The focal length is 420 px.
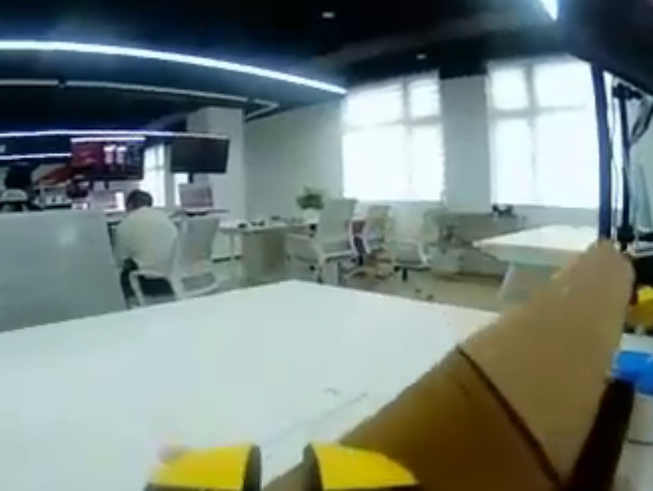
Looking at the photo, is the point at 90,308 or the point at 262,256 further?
the point at 262,256

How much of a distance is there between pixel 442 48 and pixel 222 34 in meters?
2.440

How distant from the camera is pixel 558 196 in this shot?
404.3 centimetres

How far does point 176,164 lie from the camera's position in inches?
134.76

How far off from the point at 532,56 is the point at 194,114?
435.1 centimetres

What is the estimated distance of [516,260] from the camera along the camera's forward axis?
2.059 m

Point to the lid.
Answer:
(504, 394)

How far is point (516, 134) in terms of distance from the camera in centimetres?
430.4

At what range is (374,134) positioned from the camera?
17.627 feet

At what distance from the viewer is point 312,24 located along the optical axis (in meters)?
3.589

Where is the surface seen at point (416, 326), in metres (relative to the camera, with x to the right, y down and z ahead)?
(0.173, 0.151, 0.775)

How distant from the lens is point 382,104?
526.9 centimetres

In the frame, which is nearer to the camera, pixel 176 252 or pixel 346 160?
pixel 176 252

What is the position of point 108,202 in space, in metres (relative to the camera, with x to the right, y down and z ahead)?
(-1.770, -0.368, 3.099)

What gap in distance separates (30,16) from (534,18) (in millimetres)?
4407

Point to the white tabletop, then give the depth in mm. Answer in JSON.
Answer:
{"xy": [4, 456], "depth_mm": 286}

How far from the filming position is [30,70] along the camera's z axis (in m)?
3.466

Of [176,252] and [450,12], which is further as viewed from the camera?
[450,12]

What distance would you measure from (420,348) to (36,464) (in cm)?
56.7
